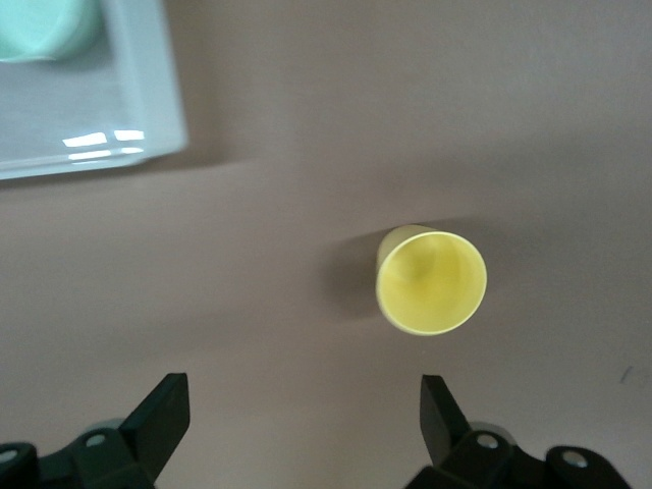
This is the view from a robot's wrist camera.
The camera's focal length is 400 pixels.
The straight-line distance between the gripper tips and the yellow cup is 22.0 cm.
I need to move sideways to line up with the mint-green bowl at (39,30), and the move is 22.1 cm left.
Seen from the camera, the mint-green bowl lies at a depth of 31.3 cm.
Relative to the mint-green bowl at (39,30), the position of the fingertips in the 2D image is lower.
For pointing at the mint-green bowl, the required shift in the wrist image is up.
